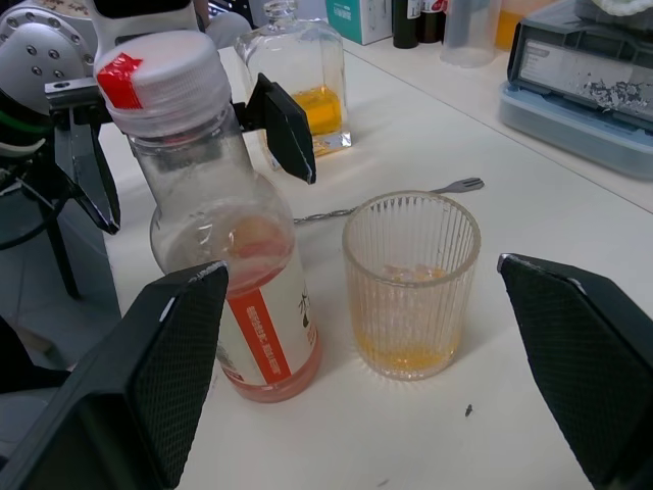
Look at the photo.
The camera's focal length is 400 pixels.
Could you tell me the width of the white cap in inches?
approximately 1.5 in
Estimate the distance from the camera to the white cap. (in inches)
approximately 4.6 in
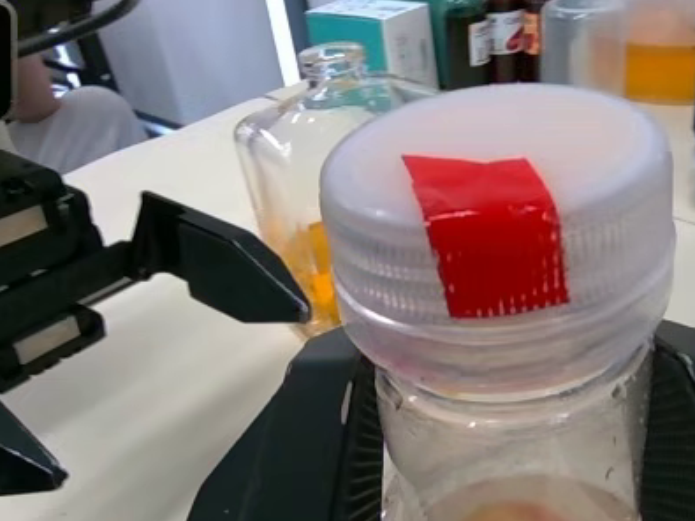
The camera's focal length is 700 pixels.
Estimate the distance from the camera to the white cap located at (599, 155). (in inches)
approximately 2.6 in
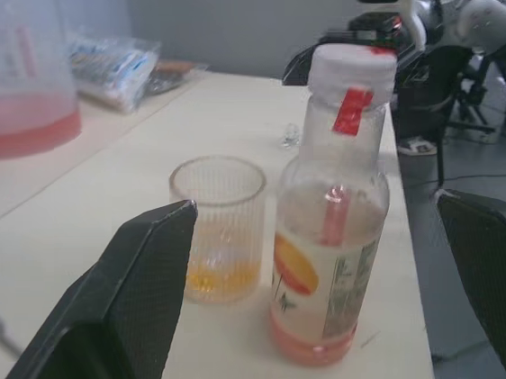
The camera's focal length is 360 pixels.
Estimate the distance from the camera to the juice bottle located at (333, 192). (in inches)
approximately 7.2 in
